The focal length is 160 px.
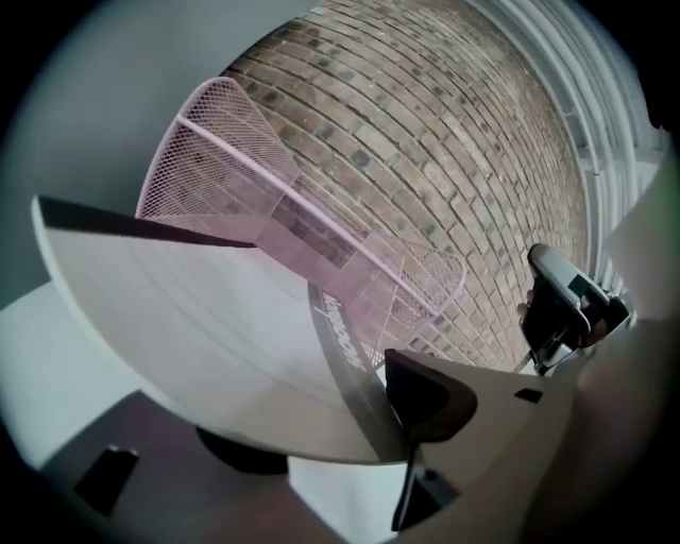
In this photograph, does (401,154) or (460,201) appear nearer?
(401,154)

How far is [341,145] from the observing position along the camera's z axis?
0.32m

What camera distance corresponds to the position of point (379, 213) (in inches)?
15.01

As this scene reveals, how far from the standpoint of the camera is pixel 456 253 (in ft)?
1.41

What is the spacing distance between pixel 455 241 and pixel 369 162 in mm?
337

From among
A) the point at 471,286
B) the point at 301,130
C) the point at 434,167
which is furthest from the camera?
the point at 471,286

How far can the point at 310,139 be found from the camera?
12.25 inches

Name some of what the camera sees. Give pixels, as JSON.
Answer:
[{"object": "organizer", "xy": [233, 150]}]

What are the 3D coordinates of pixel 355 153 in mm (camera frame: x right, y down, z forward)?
(40, -287, 328)

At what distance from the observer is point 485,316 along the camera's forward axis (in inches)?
20.94

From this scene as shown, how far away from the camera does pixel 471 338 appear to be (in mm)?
570

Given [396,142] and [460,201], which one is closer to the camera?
[396,142]

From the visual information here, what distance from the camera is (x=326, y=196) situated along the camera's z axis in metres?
0.36

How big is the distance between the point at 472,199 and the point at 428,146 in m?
0.20

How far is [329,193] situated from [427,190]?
0.845 feet

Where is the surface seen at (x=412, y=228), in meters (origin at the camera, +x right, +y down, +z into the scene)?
(0.199, -0.121, 0.399)

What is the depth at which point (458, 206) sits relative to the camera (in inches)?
14.94

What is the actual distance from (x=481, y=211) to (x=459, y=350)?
1.931ft
